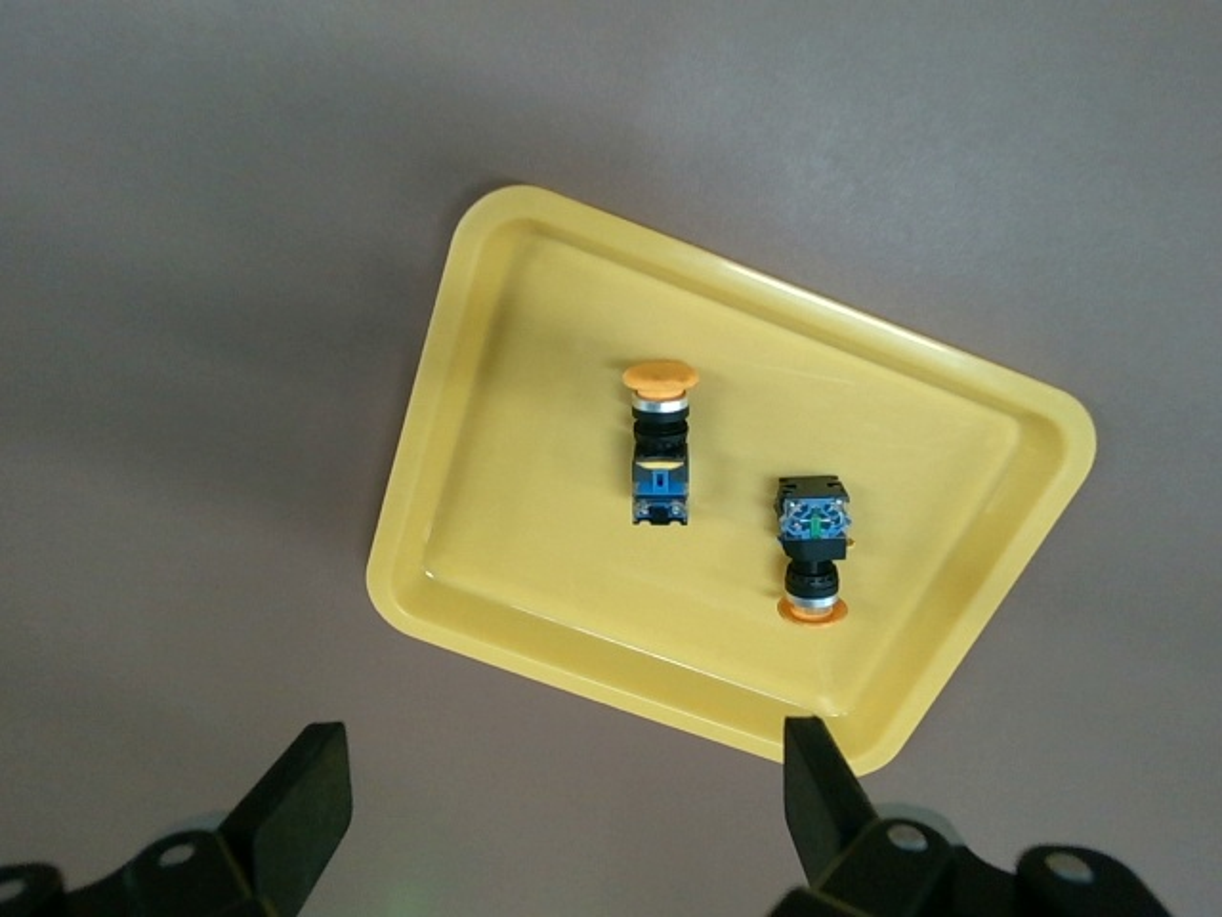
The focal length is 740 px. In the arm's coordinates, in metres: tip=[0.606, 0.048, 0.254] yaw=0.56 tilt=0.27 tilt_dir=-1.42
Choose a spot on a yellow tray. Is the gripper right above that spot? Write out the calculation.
Yellow tray: pixel (510, 562)
Going straight down, the gripper lands at: (636, 420)
Offset right in the image ≈ -0.078 m
Offset up in the image ≈ -0.101 m
Image right, in the arm's axes = (cos(yaw), sin(yaw)) = (cos(0.56), sin(0.56)) = (0.847, 0.531)
Image up, in the arm's axes = (-sin(yaw), cos(yaw)) = (-0.531, 0.847)
Move = offset right × image right + offset up × image up = -0.078 × (0.847, 0.531) + (-0.101) × (-0.531, 0.847) = (-0.012, -0.127) m
New position = tip + move = (0.606, 0.048) + (-0.012, -0.127) = (0.594, -0.079) m
Distance to move = √((-0.012)² + (-0.127)²) = 0.128 m
Lined up (within 0.02 m)? 0.128 ≥ 0.02, so no
